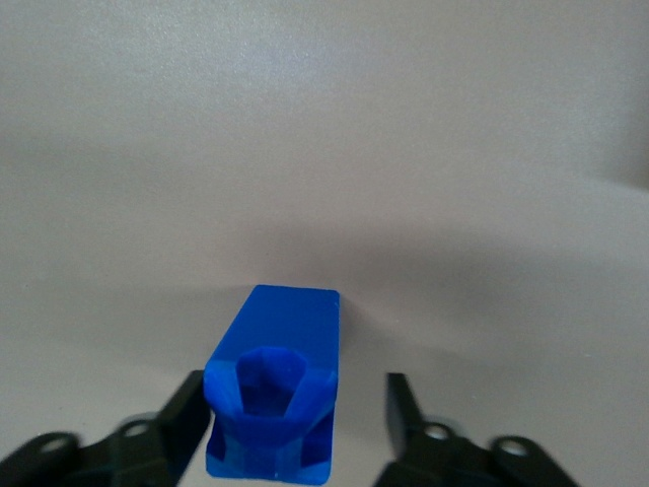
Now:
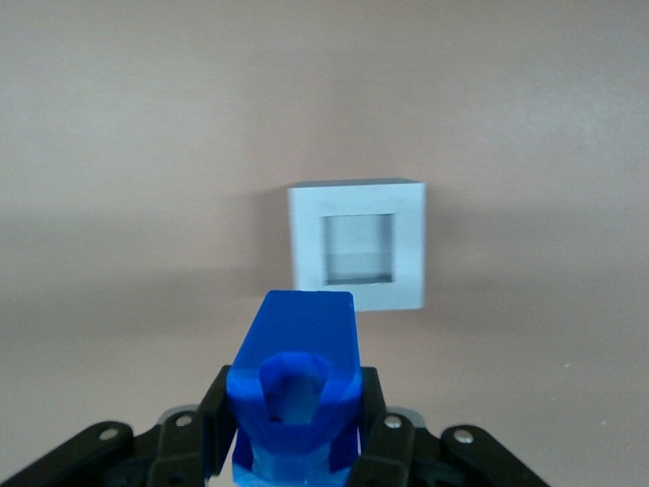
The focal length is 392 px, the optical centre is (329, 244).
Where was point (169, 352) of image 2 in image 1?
[424, 253]
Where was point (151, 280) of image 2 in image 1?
[447, 105]
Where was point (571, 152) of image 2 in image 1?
out of view
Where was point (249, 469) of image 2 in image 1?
on the gripper
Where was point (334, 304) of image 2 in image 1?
moved
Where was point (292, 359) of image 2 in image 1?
moved
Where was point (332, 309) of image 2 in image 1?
moved
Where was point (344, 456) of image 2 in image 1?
moved
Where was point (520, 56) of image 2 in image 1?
out of view
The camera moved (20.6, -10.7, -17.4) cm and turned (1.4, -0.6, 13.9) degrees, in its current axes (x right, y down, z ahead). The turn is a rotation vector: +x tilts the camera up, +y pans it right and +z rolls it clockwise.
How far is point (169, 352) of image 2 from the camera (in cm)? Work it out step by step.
In image 1: (424, 253)
Lens distortion: small
Without the rotation = (424, 253) rotated by (-1.4, 0.6, -13.9) degrees = (429, 239)
Disparity in x = 429 − 169 = 260 px
Pixels from centre = 429 − 329 = 100 px
Depth = (focal length × move right − pixels from centre × move ahead) / disparity = (392 × 20.6 − 100 × (-17.4)) / 260 = (8075.2 − (-1740)) / 260 = 9815.2 / 260 = 37.8 cm
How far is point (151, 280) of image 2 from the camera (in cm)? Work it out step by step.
In image 1: (447, 105)
Lens distortion: small
Without the rotation = (447, 105) rotated by (-1.4, 0.6, -13.9) degrees = (415, 91)
Disparity in x = 415 − 151 = 264 px
Pixels from centre = 415 − 329 = 86 px
Depth = (focal length × move right − pixels from centre × move ahead) / disparity = (392 × 20.6 − 86 × (-17.4)) / 264 = (8075.2 − (-1496.4)) / 264 = 9571.6 / 264 = 36.3 cm
